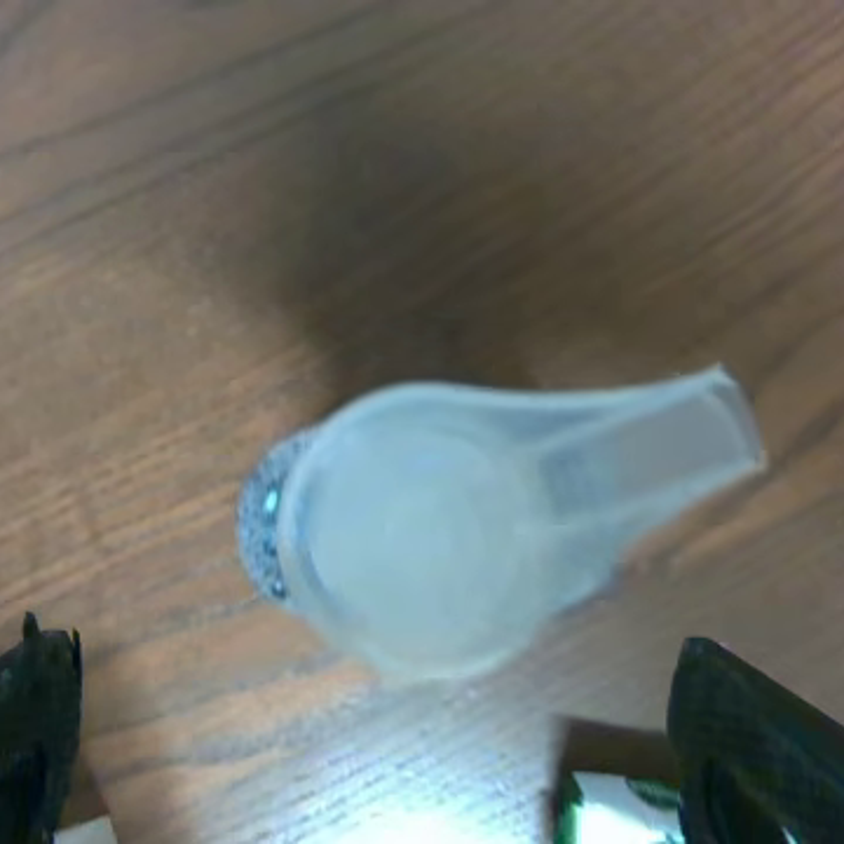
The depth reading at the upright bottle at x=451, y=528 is 3.5 inches.
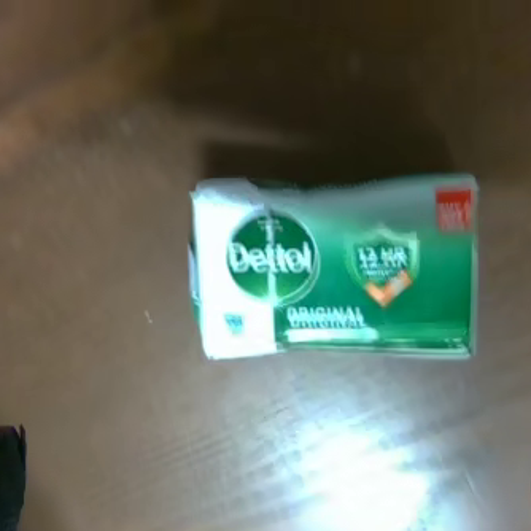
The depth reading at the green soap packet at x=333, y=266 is 6.0 inches.
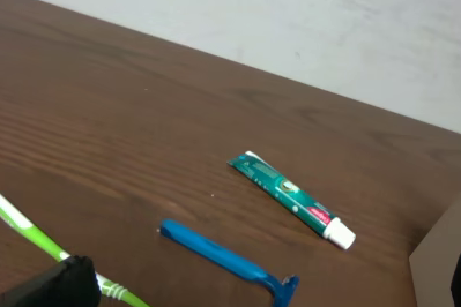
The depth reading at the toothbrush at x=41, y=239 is 10.3 inches.
